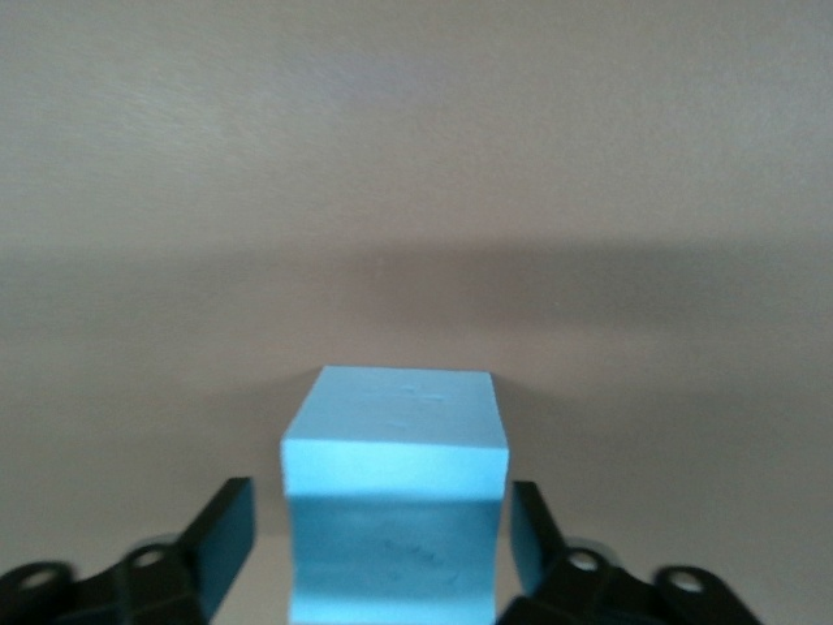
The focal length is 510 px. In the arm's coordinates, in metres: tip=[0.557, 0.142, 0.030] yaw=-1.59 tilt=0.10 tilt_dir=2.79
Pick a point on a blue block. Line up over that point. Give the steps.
Blue block: pixel (392, 449)
Spot straight below the gripper: (386, 497)
Offset right in the picture: about 0.004 m
Offset up in the picture: about 0.029 m
Picture right, in the arm's axes = (cos(yaw), sin(yaw)) = (cos(-1.59), sin(-1.59)) = (-0.019, -1.000)
Picture up, in the arm's axes = (-sin(yaw), cos(yaw)) = (1.000, -0.019)
Move = offset right * picture right + offset up * picture up = 0.004 * (-0.019, -1.000) + 0.029 * (1.000, -0.019) = (0.029, -0.005) m
Target = tip + move = (0.557, 0.142) + (0.029, -0.005) = (0.586, 0.137) m
Length of the move = sqrt(0.029^2 + (-0.005)^2) = 0.029 m
Lined up before moving (within 0.02 m)? 0.029 >= 0.02, so no
